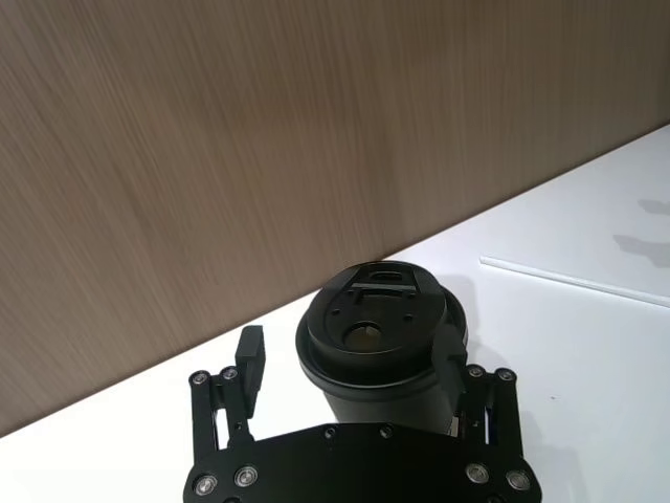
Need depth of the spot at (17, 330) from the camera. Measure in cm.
Roughly 31.8 cm from the viewpoint.
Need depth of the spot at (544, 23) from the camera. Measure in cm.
Roughly 43.4 cm from the viewpoint.
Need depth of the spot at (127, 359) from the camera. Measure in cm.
Roughly 36.7 cm from the viewpoint.
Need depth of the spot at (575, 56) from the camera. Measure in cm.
Roughly 47.2 cm from the viewpoint.
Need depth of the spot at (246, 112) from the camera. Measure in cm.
Roughly 33.3 cm from the viewpoint.
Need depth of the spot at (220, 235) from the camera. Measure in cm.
Roughly 36.3 cm from the viewpoint.
